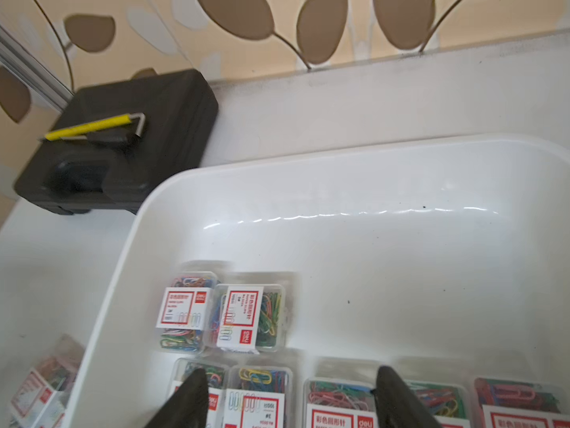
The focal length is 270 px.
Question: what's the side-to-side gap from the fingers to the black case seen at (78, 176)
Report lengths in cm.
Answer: 28.7 cm left

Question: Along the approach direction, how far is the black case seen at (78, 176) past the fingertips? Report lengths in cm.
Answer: 28.6 cm

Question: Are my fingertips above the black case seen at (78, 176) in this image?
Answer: no

